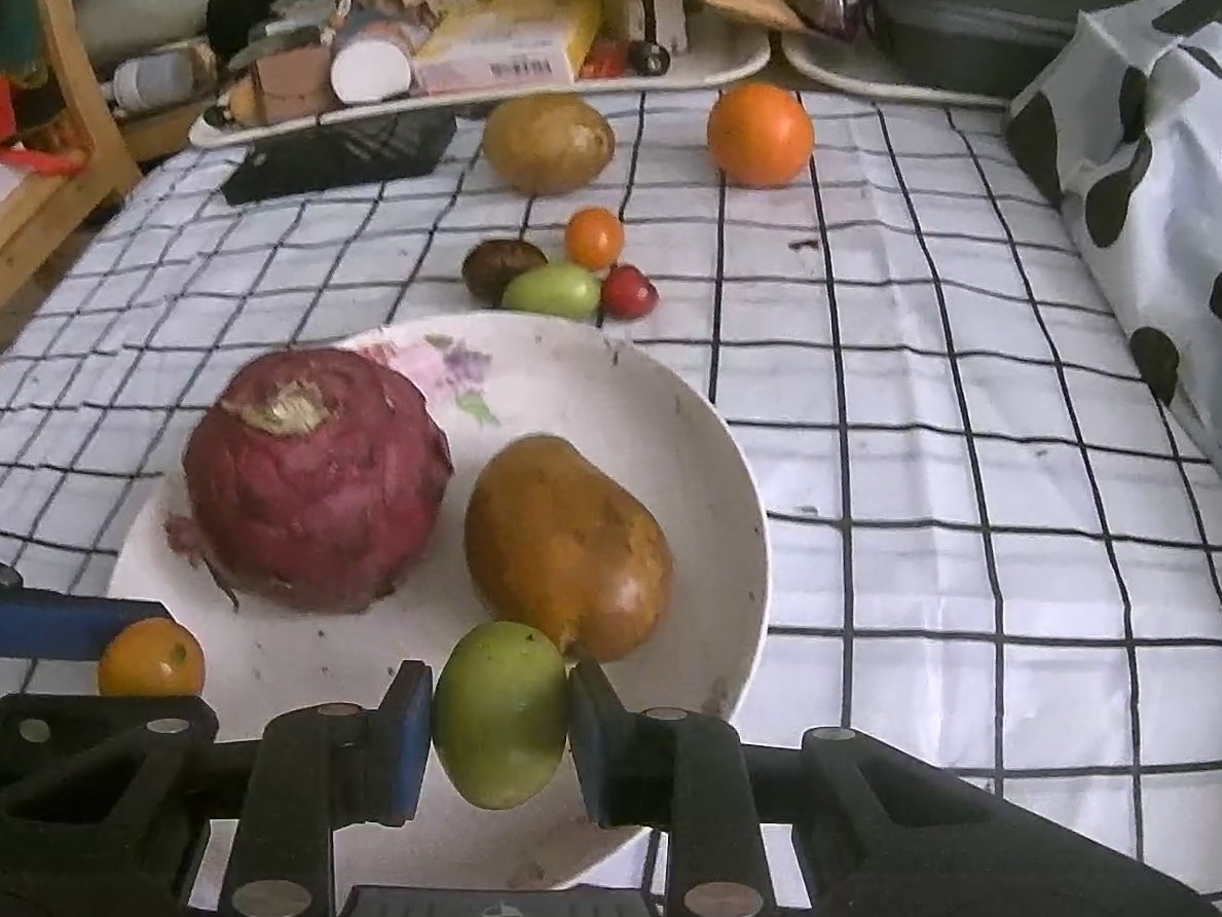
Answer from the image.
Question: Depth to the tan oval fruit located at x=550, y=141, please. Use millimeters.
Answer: roughly 334mm

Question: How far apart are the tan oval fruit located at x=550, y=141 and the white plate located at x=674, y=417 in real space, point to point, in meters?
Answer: roughly 0.180m

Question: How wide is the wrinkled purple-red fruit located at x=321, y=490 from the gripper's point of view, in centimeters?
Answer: roughly 7.3cm

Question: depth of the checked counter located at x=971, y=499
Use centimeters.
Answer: roughly 21.4cm

